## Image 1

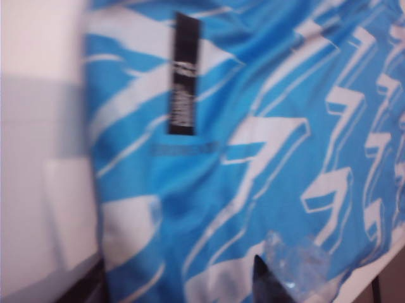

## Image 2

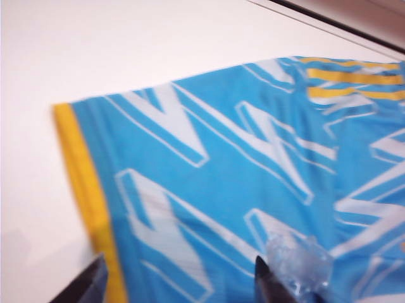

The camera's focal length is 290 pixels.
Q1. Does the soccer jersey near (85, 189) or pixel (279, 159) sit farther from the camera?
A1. pixel (279, 159)

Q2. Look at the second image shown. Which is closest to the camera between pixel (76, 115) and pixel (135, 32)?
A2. pixel (76, 115)

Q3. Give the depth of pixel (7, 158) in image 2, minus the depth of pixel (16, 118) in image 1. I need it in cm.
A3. 9.1 centimeters

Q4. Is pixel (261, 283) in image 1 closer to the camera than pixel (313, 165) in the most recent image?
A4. yep

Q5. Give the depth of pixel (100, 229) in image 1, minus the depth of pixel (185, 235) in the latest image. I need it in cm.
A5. -8.7 centimeters

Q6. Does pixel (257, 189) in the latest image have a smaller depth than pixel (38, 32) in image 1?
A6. nope

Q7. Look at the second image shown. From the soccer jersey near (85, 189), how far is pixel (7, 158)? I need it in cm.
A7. 5.0 centimeters

